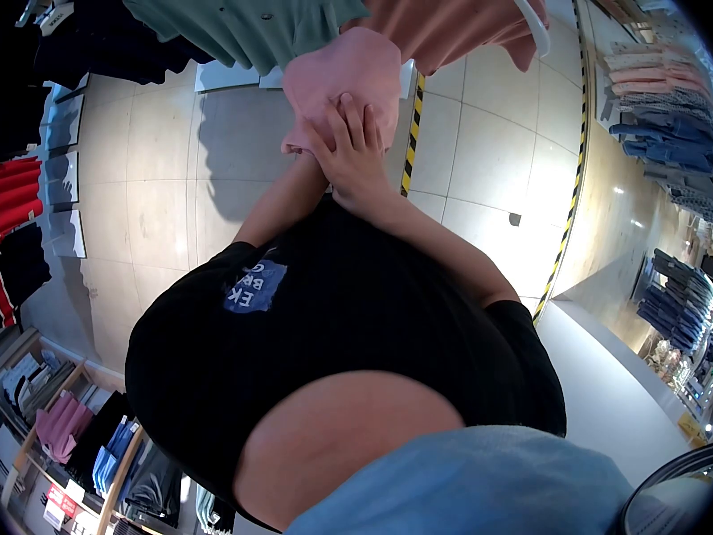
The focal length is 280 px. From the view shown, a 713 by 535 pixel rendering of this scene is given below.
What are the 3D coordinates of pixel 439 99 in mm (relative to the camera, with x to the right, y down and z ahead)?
(440, -886, 1204)

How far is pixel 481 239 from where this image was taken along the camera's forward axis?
5.025 feet

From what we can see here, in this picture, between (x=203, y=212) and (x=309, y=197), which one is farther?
(x=203, y=212)

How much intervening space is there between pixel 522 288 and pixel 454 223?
2.271 ft

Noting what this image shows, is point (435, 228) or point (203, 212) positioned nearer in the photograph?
point (435, 228)

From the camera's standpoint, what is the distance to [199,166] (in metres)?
1.180

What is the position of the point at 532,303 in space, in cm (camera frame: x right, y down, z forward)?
(123.5, 24.6, 162.1)

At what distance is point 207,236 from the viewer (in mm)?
1355

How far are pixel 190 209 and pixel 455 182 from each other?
4.795 ft

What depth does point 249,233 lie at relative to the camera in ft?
1.229

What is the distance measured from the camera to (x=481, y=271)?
15.68 inches

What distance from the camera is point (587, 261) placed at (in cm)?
146.5

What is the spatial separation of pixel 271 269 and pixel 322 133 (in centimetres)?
20.7

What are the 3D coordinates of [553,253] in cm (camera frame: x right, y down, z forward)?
(138.0, -10.5, 155.4)

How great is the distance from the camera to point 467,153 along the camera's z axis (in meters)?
1.329

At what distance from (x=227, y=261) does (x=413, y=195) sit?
1263 millimetres

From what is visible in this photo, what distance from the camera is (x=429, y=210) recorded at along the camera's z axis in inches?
56.56

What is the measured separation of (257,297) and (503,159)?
1595mm

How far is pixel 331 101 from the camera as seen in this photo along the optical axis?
324 mm

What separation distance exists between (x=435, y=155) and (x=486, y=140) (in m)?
0.342
